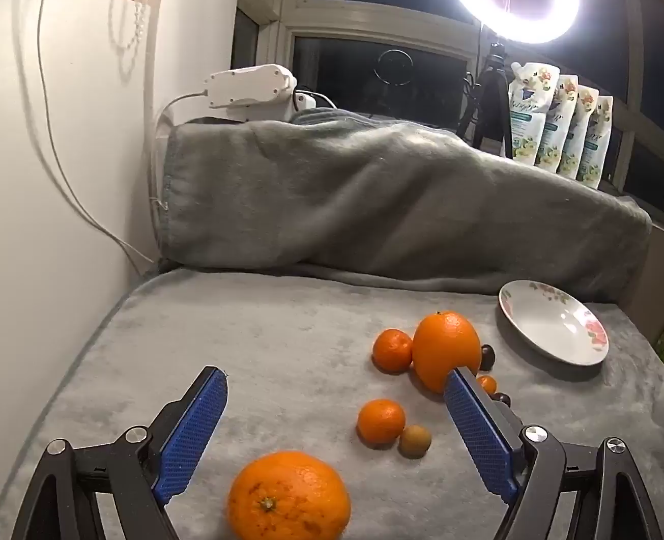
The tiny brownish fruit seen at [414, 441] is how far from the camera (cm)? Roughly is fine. 20 cm from the camera.
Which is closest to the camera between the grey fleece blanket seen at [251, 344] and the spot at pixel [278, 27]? Should be the grey fleece blanket seen at [251, 344].
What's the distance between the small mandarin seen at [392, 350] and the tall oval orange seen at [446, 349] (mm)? My estimate is 54 mm.
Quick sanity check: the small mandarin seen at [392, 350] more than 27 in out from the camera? No.
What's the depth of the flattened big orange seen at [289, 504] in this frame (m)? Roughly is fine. Around 0.13 m.
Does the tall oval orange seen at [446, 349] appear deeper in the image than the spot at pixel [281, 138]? No.
